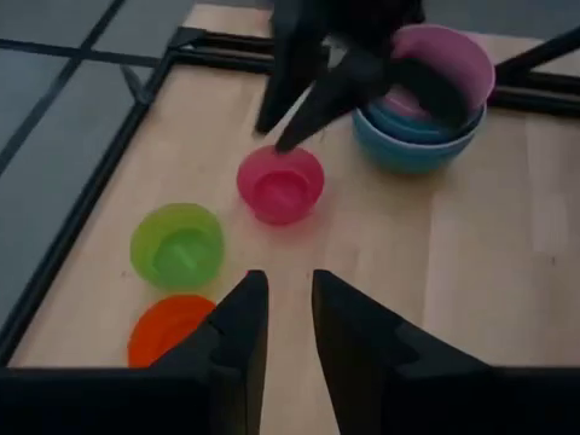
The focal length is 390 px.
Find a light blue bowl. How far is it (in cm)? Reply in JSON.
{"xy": [406, 157], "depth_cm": 50.4}
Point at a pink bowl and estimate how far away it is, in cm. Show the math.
Position in the image: (280, 179)
Opposite edges: (238, 185), (323, 185)
Apparent size = 323 − 238 = 85 px
Physical size ≈ 11.8 cm
Distance from the camera = focal length × physical size / apparent size = 390 × 11.8 / 85 = 54.1 cm
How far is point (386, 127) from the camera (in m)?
0.503
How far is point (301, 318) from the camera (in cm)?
47.8
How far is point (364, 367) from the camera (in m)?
0.070
